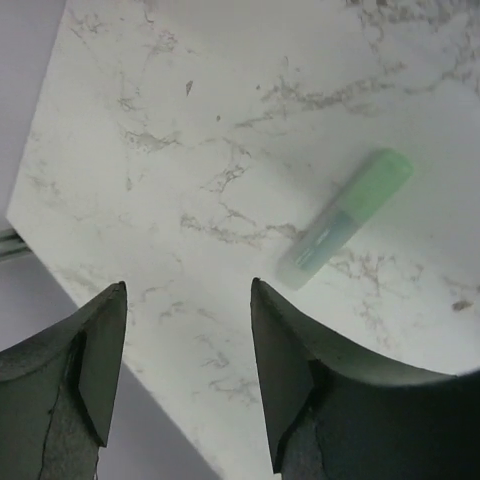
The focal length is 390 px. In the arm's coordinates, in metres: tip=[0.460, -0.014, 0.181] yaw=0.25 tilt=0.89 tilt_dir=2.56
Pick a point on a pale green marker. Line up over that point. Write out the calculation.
Pale green marker: at (387, 170)
Spot straight below the gripper: (343, 219)
Offset right in the picture: about 0.024 m
Offset up in the picture: about 0.035 m
Picture right, in the arm's axes = (cos(yaw), sin(yaw)) = (cos(0.25), sin(0.25)) = (0.969, 0.247)
Picture up, in the arm's axes = (-sin(yaw), cos(yaw)) = (-0.247, 0.969)
Move = offset right * picture right + offset up * picture up = 0.024 * (0.969, 0.247) + 0.035 * (-0.247, 0.969) = (0.015, 0.040) m
Goal = tip + move = (0.460, -0.014) + (0.015, 0.040) = (0.475, 0.026) m
Distance to move = sqrt(0.015^2 + 0.040^2) = 0.043 m
Lined up to begin with (within 0.02 m)? 0.043 >= 0.02, so no
